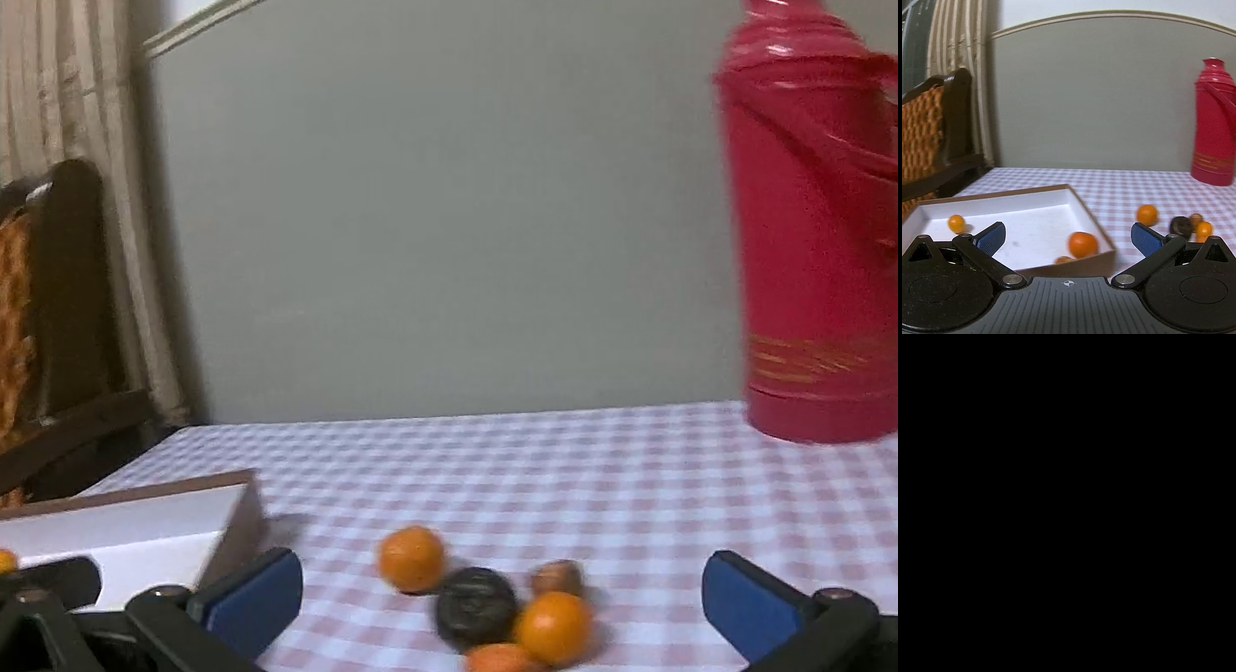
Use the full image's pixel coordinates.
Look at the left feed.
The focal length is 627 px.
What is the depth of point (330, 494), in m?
0.484
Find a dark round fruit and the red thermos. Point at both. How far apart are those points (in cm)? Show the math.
Dark round fruit: pixel (476, 607), depth ≈ 27.0 cm
Red thermos: pixel (821, 217), depth ≈ 38.1 cm
Offset across the image ≈ 32.2 cm
Depth offset = 38.1 - 27.0 = 11.1 cm
Total distance = √(offset across the image² + depth offset²) = √(32.2² + 11.1²) = 34.1 cm
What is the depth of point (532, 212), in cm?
59.1
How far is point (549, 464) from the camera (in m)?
0.481
